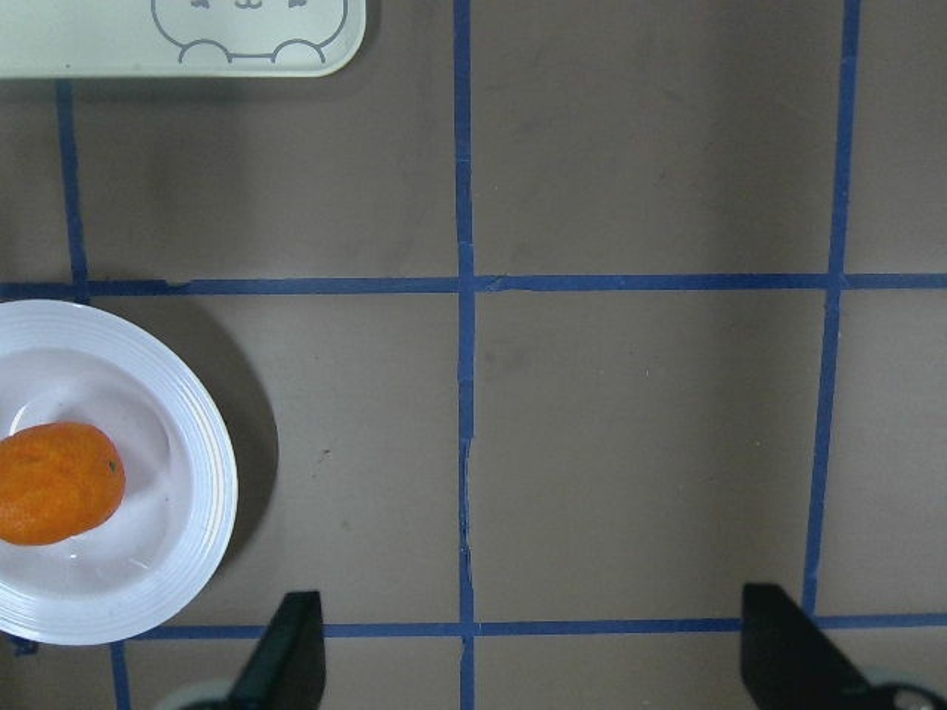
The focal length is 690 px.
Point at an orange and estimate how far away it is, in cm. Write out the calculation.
Pixel: (61, 469)
Edge pixels: (62, 422), (62, 539)
Size in the image = 539 - 422 = 117 px
Real size ~ 7.0 cm
Distance from the camera = focal length * real size / size in the image = 690 * 7.0 / 117 = 41.3 cm
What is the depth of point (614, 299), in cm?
44.8
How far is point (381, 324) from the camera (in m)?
0.448
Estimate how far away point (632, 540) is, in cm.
47.6
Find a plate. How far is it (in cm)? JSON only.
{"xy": [77, 363], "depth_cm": 42.6}
